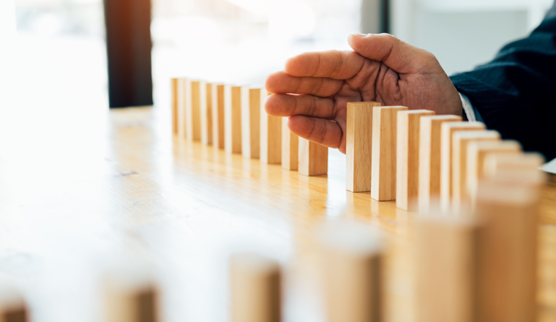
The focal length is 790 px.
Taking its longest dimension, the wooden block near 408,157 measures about 7 cm.
